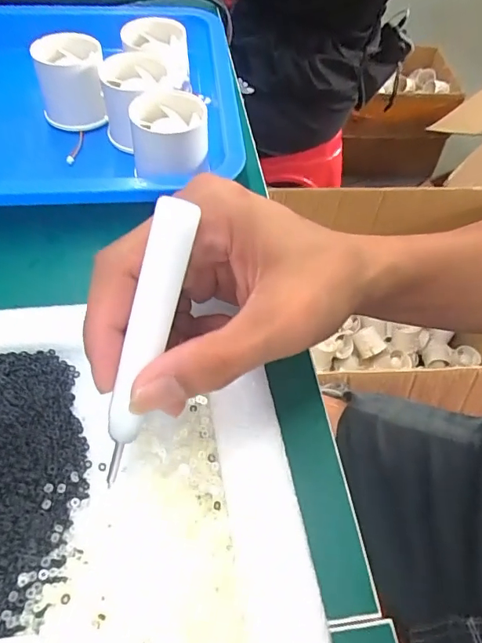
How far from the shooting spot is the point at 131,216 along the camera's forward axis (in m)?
0.321

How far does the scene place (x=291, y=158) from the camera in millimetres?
838

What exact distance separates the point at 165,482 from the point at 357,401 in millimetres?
327

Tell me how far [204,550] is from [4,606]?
7.7 centimetres

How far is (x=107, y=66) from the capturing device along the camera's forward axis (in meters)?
0.349

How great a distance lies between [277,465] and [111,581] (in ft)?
0.260

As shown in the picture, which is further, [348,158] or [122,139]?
[348,158]

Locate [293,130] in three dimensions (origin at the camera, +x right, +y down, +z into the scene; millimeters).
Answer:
(89, -324, 796)

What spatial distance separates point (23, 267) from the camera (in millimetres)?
302

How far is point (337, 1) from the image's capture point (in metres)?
0.658

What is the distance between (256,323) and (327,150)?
0.785m

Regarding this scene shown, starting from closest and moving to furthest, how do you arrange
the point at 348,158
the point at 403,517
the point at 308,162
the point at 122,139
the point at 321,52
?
the point at 122,139
the point at 403,517
the point at 321,52
the point at 308,162
the point at 348,158

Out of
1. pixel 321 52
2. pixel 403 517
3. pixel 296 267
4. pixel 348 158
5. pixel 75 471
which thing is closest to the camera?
pixel 296 267

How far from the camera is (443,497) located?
0.413m

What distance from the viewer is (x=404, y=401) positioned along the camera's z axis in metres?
0.507

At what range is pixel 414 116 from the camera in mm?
1321

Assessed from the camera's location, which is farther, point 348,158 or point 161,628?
point 348,158

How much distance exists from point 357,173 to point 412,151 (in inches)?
7.64

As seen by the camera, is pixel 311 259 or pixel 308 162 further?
pixel 308 162

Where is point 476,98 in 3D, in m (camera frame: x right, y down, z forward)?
(0.654, -0.621, 1.317)

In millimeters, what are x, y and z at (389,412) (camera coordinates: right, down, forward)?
(149, 91, 479)

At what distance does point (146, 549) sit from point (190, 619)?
30 millimetres

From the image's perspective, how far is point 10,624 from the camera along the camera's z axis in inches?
6.83
